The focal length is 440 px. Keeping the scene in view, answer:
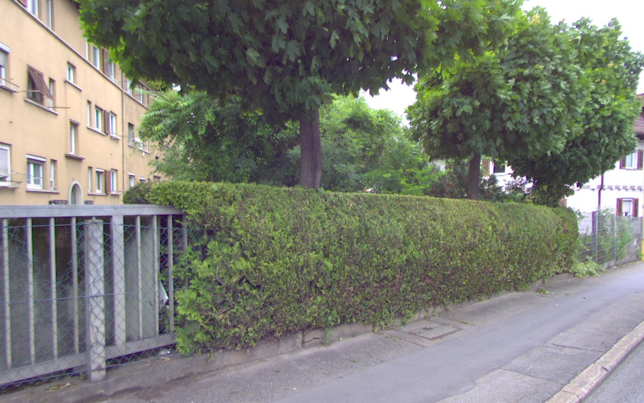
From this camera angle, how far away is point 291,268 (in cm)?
410

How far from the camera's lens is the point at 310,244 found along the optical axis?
4.33 metres

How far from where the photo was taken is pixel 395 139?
13.2m

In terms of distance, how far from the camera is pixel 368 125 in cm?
1285

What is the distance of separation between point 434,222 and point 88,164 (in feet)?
60.0

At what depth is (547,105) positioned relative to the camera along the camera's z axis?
23.8 feet

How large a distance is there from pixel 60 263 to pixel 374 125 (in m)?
10.6

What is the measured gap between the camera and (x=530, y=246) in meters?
8.58

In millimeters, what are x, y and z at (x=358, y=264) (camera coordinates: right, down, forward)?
(399, 671, 4883)

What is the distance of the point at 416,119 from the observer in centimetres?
805

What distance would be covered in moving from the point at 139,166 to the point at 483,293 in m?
25.0

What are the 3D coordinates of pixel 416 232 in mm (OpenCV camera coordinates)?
(1184, 382, 5699)

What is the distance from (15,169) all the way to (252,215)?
13424 mm

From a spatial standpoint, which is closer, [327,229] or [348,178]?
[327,229]

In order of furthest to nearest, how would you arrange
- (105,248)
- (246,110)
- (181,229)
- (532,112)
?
(532,112)
(246,110)
(181,229)
(105,248)

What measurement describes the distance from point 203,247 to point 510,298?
594cm

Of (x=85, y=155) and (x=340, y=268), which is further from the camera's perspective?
(x=85, y=155)

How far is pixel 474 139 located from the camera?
737cm

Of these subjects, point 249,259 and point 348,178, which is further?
point 348,178

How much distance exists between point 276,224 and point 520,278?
6296 millimetres

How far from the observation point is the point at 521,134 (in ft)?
25.3

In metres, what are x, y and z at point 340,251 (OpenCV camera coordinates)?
(0.18, 0.50, 4.65)

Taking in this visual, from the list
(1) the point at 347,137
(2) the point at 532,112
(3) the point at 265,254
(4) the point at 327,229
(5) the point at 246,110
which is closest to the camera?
(3) the point at 265,254
